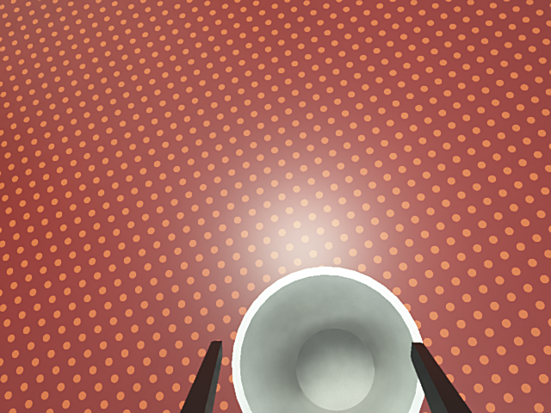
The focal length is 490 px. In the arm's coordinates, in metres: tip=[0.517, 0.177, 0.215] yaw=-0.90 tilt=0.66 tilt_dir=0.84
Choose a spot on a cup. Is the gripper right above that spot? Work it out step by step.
Cup: pixel (326, 348)
Spot straight below the gripper: (332, 364)
Error right in the picture ≈ -0.003 m
Error up in the picture ≈ 0.009 m
Picture right, in the arm's axes = (cos(yaw), sin(yaw)) = (cos(-0.90), sin(-0.90)) = (0.622, -0.783)
Picture up, in the arm's axes = (-sin(yaw), cos(yaw)) = (0.783, 0.622)
Move = error right × picture right + error up × picture up = -0.003 × (0.622, -0.783) + 0.009 × (0.783, 0.622) = (0.005, 0.008) m
New position = tip + move = (0.517, 0.177) + (0.005, 0.008) = (0.522, 0.185) m
Length of the move = √(0.005² + 0.008²) = 0.009 m
Lined up (within 0.02 m)? 0.009 < 0.02, so yes
